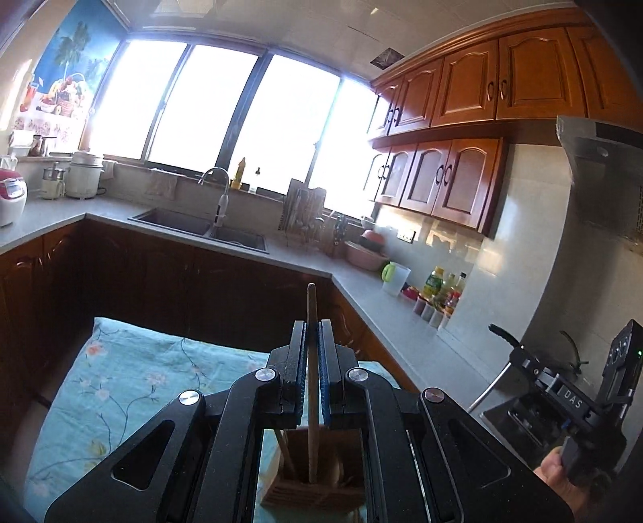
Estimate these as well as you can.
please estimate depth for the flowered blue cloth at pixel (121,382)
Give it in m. 0.325 meters from the camera.
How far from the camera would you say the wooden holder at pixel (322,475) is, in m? About 0.224 meters.
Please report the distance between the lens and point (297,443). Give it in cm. About 24.1 centimeters.
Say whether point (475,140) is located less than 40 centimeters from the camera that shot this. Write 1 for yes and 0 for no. 0
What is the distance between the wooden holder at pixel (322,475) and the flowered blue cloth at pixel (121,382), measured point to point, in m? They're about 0.385 meters apart.
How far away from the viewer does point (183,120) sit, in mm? Roughly 1499 millimeters.
